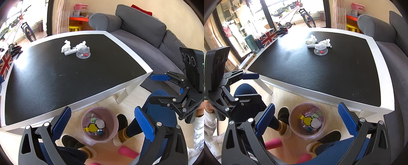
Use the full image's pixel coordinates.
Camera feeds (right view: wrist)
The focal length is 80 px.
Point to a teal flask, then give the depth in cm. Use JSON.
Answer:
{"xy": [252, 43], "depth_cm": 40.4}

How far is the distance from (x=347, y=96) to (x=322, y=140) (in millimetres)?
415

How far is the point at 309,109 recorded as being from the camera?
567mm

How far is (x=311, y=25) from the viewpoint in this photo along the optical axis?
4.731 ft

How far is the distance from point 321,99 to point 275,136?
0.61 meters

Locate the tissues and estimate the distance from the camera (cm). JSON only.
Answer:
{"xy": [312, 39], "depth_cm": 33.2}

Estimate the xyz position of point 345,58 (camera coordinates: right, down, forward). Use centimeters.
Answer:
(15.4, -9.2, 27.0)

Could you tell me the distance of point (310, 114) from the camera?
1.936 ft

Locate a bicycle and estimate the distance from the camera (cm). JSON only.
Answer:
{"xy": [306, 18], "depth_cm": 129.1}

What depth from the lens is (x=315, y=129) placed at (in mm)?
521

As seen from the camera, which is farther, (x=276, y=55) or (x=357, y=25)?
(x=357, y=25)

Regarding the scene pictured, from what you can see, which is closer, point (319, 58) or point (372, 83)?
point (372, 83)

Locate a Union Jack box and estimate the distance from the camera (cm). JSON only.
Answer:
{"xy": [269, 37], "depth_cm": 48.4}

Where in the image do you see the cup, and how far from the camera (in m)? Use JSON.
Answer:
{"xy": [321, 50], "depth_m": 0.293}

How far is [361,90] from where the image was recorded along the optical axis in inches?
7.53

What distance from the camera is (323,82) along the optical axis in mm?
232

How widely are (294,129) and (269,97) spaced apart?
516mm

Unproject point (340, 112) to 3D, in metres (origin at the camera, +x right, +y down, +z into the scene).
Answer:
(0.052, 0.046, 0.103)

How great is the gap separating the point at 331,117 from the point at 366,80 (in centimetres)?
46.2

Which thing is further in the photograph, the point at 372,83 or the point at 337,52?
the point at 337,52

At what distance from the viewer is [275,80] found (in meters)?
0.28

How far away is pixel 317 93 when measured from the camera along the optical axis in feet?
0.73
